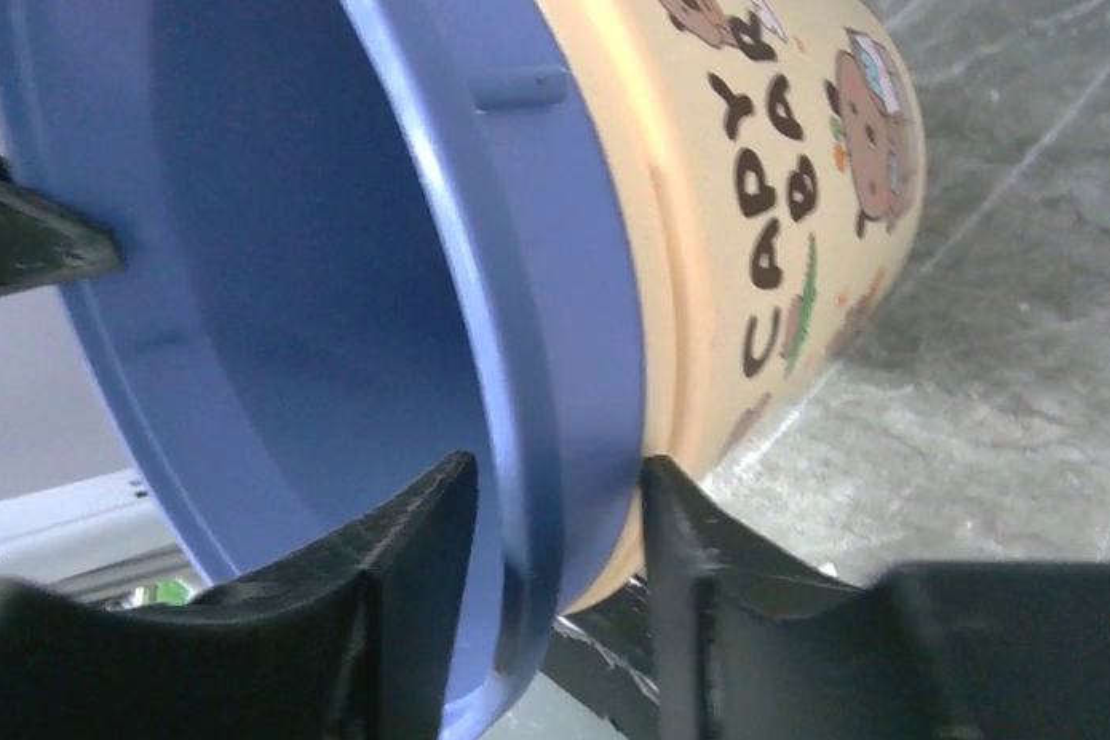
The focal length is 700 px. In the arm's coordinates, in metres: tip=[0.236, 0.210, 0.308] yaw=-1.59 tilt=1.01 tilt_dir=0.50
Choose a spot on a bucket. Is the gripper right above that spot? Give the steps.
Bucket: at (470, 248)
Where the gripper would land: (911, 394)
Offset right in the picture ≈ 0.017 m, ignoring height (the point only appears left of the landing spot because of the viewpoint)
Offset up in the picture ≈ 0.041 m
Picture right, in the arm's axes = (cos(yaw), sin(yaw)) = (cos(-1.59), sin(-1.59)) = (-0.019, -1.000)
Picture up, in the arm's axes = (-sin(yaw), cos(yaw)) = (1.000, -0.019)
Move = offset right · picture right + offset up · picture up = 0.017 · (-0.019, -1.000) + 0.041 · (1.000, -0.019) = (0.041, -0.018) m
Target = tip + move = (0.236, 0.210) + (0.041, -0.018) = (0.277, 0.192) m
Distance to move = √(0.041² + (-0.018)²) = 0.045 m
Lined up (within 0.02 m)? 0.045 ≥ 0.02, so no
